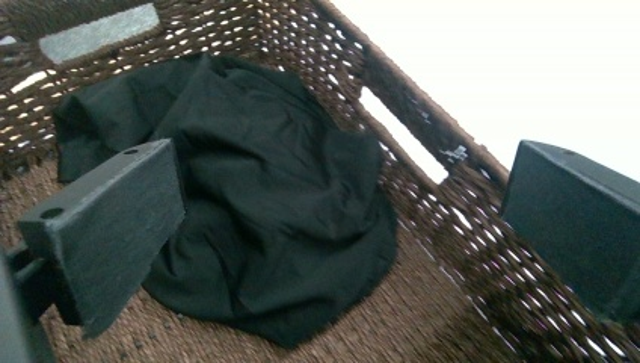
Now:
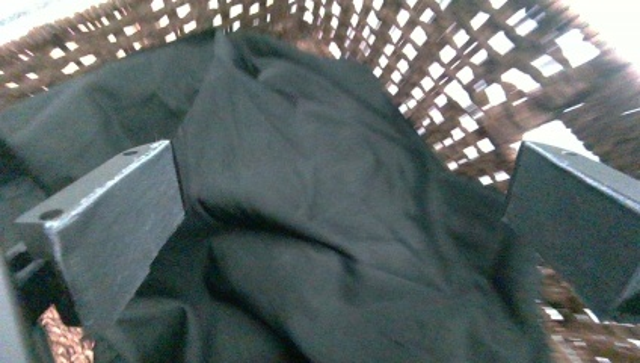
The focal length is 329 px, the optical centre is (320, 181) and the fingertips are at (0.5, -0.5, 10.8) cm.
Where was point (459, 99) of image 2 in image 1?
[334, 83]
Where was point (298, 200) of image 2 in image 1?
[237, 133]
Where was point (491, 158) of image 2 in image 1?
[355, 116]
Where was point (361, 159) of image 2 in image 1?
[280, 118]
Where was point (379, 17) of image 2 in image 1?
[294, 44]
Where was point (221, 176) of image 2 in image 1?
[196, 121]
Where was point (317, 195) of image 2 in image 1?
[249, 132]
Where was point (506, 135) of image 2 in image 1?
[355, 99]
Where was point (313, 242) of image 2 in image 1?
[244, 154]
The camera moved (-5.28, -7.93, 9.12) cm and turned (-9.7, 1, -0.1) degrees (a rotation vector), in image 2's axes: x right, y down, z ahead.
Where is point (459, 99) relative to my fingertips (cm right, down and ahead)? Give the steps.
In image 1: (334, 83)
Lens distortion: small
Corrected for the turn = (334, 83) rotated by (9.7, -1, 0.1) degrees = (329, 19)
Disparity in x = 329 - 459 = -130 px
Pixels from centre = 329 - 320 = 9 px
Depth = (focal length * move right - pixels from centre * move ahead) / disparity = (329 * (-5.28) - 9 * 9.12) / (-130) = (-1737.12 - 82.08) / (-130) = -1819.2 / (-130) = 14.0 cm
Right of the camera = (x - centre x) * depth / focal length = (459 - 320) * 14.0 / 329 = 5.9 cm
Down from the camera = (y - centre y) * depth / focal length = (99 - 181) * 14.0 / 329 = -3.5 cm
From the fingertips = (right, down, depth) - fingertips = (5.9, -3.5, 14.0) - (0.5, -0.5, 10.8) = (5.4, -3.0, 3.2) cm
Between the fingers? no
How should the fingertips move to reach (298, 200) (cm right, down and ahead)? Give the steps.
In image 1: (237, 133)
Lens distortion: small
Corrected for the turn = (237, 133) rotated by (9.7, -1, 0.1) degrees = (227, 74)
Disparity in y = 74 - 200 = -126 px
Pixels from centre = 74 - 181 = -107 px
Depth = (focal length * move down - pixels from centre * move ahead) / disparity = (329 * (-7.93) - (-107) * 9.12) / (-126) = (-2608.97 - (-975.84)) / (-126) = -1633.13 / (-126) = 13.0 cm
Right of the camera = (x - centre x) * depth / focal length = (298 - 320) * 13.0 / 329 = -0.9 cm
Down from the camera = (y - centre y) * depth / focal length = (200 - 181) * 13.0 / 329 = 0.8 cm
From the fingertips = (right, down, depth) - fingertips = (-0.9, 0.8, 13.0) - (0.5, -0.5, 10.8) = (-1.4, 1.3, 2.2) cm
Between the fingers? no
